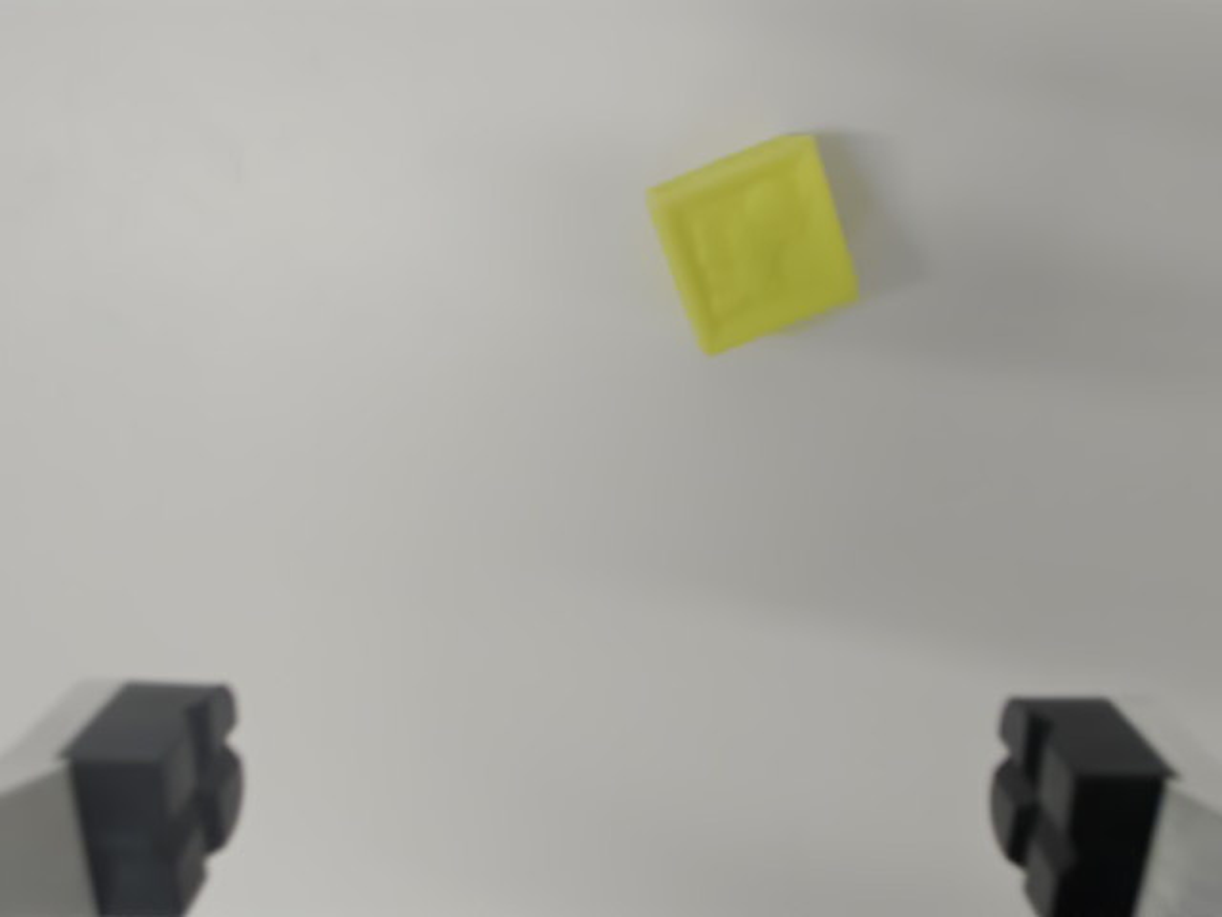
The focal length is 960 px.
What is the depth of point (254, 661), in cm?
40.9
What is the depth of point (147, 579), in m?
0.398
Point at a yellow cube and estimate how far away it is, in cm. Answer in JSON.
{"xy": [749, 224], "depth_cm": 30.9}
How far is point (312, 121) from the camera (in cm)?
34.8
